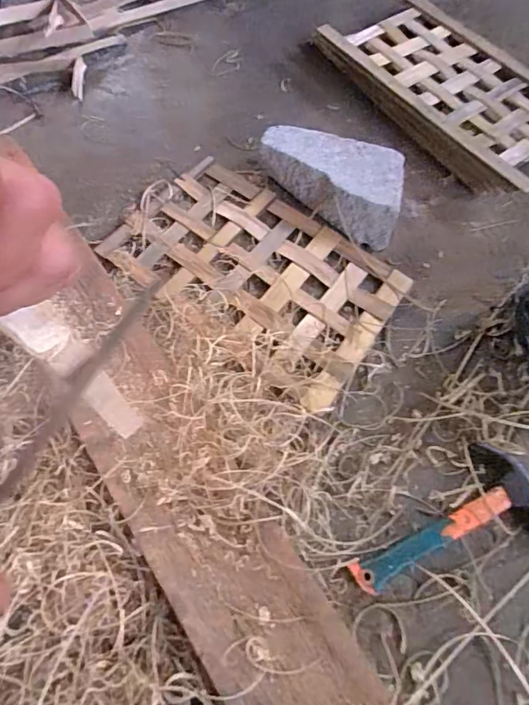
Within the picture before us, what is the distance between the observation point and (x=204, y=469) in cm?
47.2

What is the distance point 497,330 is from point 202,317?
36.2cm

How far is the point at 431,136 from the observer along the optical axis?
0.683m

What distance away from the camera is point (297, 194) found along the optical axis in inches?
25.67

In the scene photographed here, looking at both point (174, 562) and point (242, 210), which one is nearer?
point (174, 562)

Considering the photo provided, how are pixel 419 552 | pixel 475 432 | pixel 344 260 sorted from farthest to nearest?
pixel 344 260
pixel 475 432
pixel 419 552

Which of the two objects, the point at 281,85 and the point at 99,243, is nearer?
the point at 99,243

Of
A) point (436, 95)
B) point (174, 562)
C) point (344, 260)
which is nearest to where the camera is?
point (174, 562)

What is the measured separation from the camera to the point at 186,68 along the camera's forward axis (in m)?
0.757

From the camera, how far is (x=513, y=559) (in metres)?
0.518

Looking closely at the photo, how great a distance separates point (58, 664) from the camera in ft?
1.469

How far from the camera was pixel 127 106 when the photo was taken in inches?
28.26

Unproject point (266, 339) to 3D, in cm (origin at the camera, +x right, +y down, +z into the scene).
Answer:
(0.0, -1.9, 56.6)

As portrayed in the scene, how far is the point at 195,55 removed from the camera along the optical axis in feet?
2.529

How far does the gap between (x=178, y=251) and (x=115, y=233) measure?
91 millimetres

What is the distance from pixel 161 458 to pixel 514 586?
14.30 inches

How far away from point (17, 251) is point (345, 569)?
458 mm

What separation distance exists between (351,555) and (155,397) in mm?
247

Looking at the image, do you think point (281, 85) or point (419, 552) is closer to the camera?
point (419, 552)

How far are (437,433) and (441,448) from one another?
0.016 meters

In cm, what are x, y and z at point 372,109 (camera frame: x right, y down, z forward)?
(16.9, -38.5, 71.5)

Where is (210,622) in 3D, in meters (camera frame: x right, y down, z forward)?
(-0.047, 0.220, 0.431)

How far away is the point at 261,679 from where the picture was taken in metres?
0.419
